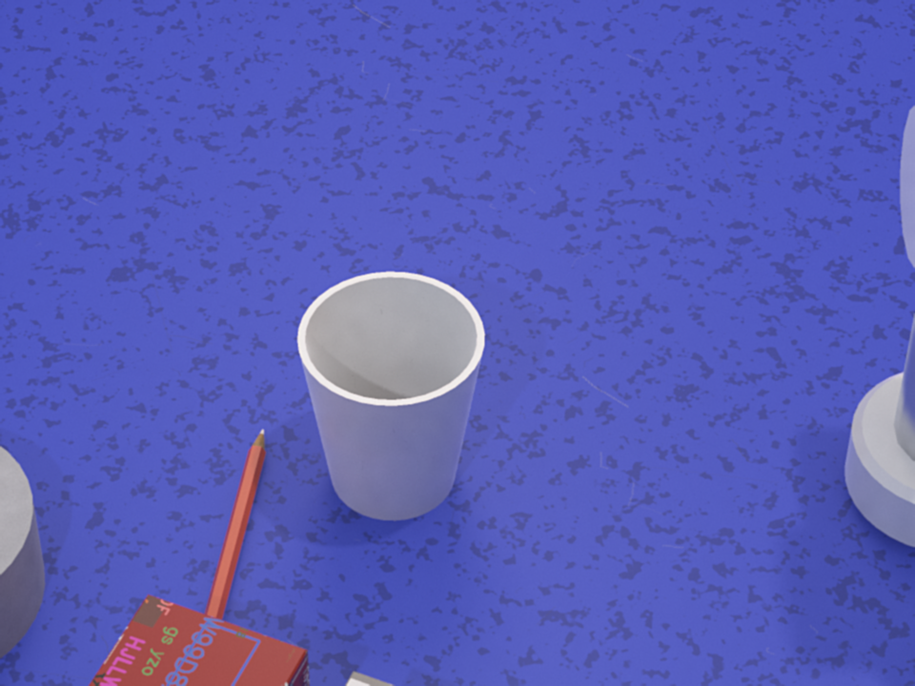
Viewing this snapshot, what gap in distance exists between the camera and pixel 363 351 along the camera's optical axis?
3.752ft

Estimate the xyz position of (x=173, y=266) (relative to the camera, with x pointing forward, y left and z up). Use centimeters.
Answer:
(125.1, 13.7, 3.7)

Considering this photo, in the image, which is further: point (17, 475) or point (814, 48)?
point (814, 48)

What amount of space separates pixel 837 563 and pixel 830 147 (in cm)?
27.5

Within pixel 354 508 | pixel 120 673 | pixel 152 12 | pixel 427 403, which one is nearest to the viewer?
pixel 120 673

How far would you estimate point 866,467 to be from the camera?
1.12m

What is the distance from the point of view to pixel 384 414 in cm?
107.5

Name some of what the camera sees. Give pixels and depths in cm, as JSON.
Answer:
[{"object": "cup", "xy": [392, 361], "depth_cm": 115.1}]

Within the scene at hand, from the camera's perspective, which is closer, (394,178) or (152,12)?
(394,178)

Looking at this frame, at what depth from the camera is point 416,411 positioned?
3.528ft

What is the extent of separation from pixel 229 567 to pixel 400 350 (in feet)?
0.41

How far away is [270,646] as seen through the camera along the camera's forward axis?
3.263ft

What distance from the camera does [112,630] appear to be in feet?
3.60

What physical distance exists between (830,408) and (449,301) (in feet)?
0.64

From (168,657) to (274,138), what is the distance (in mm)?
397

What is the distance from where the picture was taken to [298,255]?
1257 millimetres

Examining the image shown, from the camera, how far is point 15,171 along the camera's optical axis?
1298 mm

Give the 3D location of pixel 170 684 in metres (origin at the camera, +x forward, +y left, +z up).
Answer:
(0.981, 0.109, -0.130)
